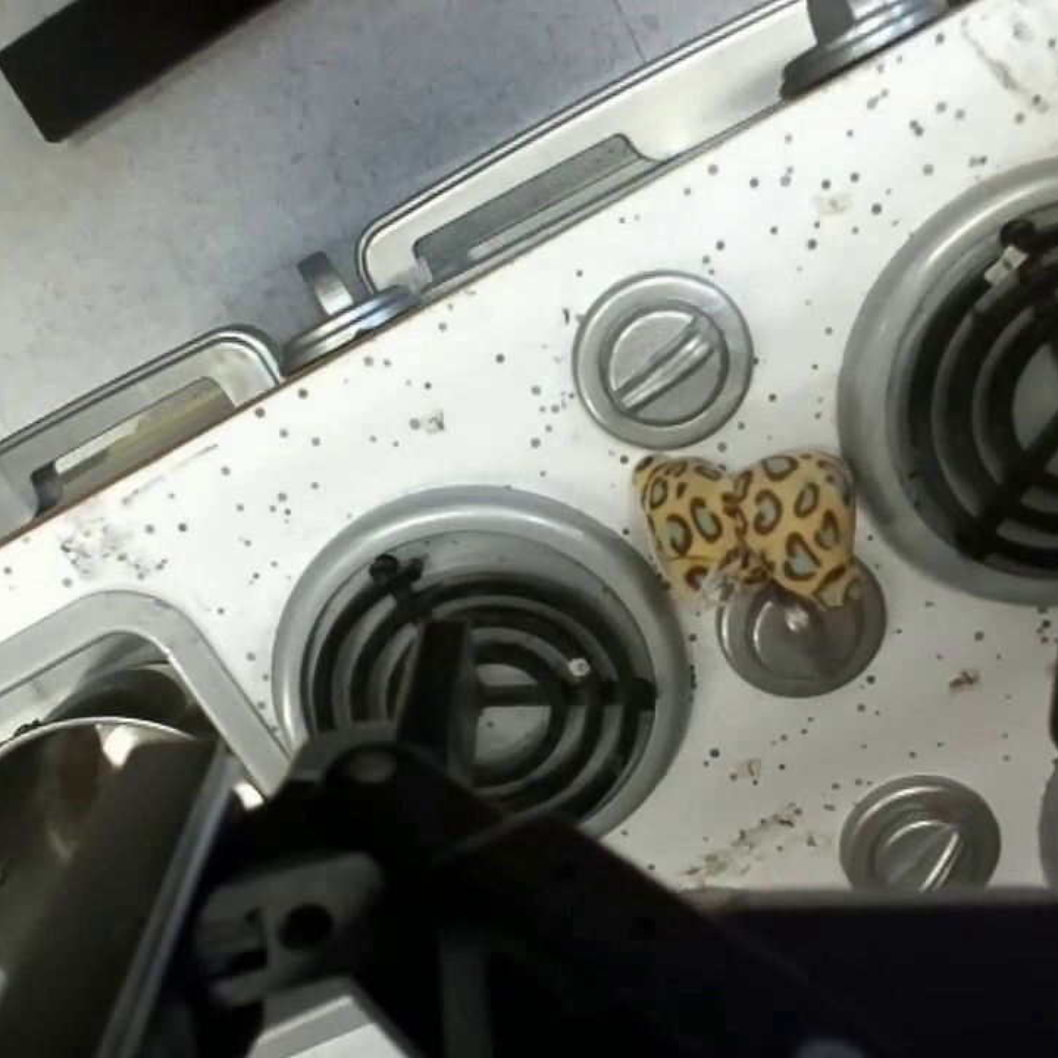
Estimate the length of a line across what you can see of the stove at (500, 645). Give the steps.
True span: about 12.9 cm
Edges: (300, 580), (687, 706)
Span in pixels = sqrt((687 - 300)^2 + (706 - 580)^2) = 407 px
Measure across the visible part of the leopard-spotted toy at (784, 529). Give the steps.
True span: about 5.7 cm
Edges: (652, 535), (856, 527)
Span in pixels = sqrt((856 - 652)^2 + (535 - 527)^2) = 204 px
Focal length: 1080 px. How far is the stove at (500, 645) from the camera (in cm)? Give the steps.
Depth = focal length * true span / span in pixels = 1080 * 12.9 / 407 = 34.2 cm
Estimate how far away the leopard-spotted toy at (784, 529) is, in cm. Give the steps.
Depth = focal length * true span / span in pixels = 1080 * 5.7 / 204 = 30.2 cm
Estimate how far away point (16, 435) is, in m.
0.472
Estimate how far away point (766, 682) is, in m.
0.349
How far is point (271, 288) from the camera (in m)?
0.852
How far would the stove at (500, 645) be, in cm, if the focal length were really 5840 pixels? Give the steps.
Depth = focal length * true span / span in pixels = 5840 * 12.9 / 407 = 185.1 cm
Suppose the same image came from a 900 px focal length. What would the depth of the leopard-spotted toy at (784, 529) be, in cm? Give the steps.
Depth = focal length * true span / span in pixels = 900 * 5.7 / 204 = 25.1 cm
